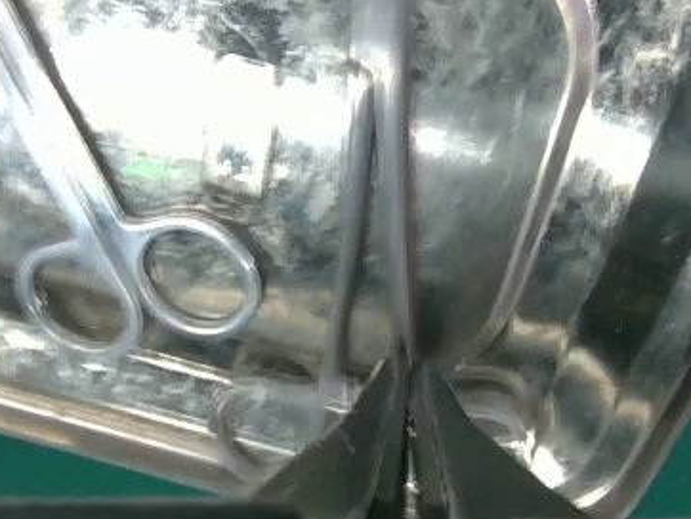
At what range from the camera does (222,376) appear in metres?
0.167

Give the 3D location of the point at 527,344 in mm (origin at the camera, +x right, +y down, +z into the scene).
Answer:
(36, 17, 147)

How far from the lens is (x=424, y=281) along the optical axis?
0.145 meters

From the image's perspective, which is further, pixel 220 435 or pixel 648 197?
pixel 220 435

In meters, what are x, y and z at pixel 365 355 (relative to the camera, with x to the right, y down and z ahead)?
(0.004, 0.020, 0.156)

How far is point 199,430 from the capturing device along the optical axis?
176mm

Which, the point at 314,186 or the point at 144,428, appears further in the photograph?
the point at 144,428

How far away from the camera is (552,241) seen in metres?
0.134

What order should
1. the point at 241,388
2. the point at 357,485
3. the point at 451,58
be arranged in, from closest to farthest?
1. the point at 357,485
2. the point at 451,58
3. the point at 241,388

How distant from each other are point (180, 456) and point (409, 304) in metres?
0.070

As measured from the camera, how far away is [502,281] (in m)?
0.141

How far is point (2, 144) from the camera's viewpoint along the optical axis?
0.149 meters

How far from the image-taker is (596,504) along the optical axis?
155 mm

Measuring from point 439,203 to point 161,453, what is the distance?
3.65 inches

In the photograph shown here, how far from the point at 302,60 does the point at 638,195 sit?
6.2cm

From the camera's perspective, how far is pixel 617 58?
4.59 inches

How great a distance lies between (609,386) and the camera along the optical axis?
145 millimetres

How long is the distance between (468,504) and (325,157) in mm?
76

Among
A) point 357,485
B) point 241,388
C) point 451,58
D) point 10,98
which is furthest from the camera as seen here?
point 241,388

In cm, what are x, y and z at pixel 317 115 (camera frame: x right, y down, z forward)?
(-0.5, -2.5, 13.3)

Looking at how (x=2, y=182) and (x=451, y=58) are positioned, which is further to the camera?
(x=2, y=182)

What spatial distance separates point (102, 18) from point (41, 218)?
0.146 ft

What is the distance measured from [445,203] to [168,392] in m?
0.079
